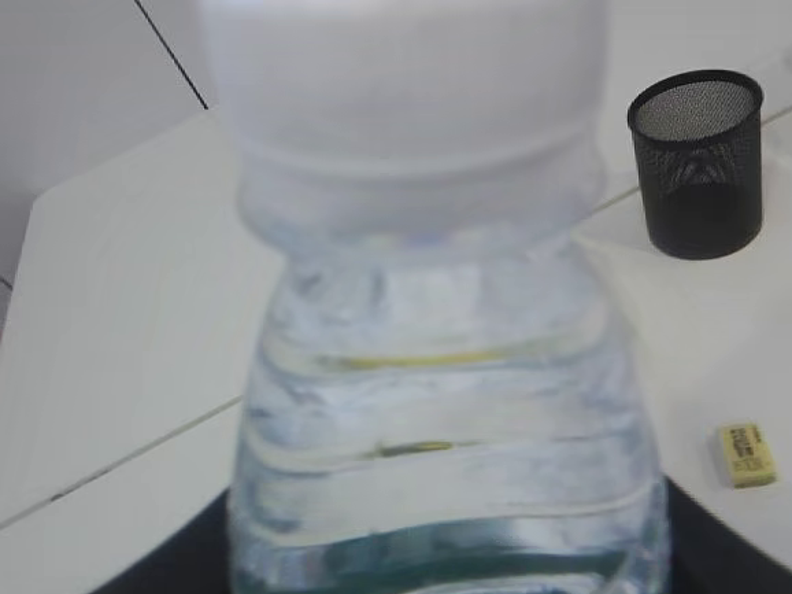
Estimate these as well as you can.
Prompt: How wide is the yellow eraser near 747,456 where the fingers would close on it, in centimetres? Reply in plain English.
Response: The real-world width of the yellow eraser near 747,456 is close to 2.3cm.

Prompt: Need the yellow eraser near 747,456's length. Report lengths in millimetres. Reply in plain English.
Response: Lengthwise, the yellow eraser near 747,456 comes in at around 34mm.

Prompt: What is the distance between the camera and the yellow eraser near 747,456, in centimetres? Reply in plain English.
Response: The yellow eraser near 747,456 appears at a camera distance of 36.4cm.

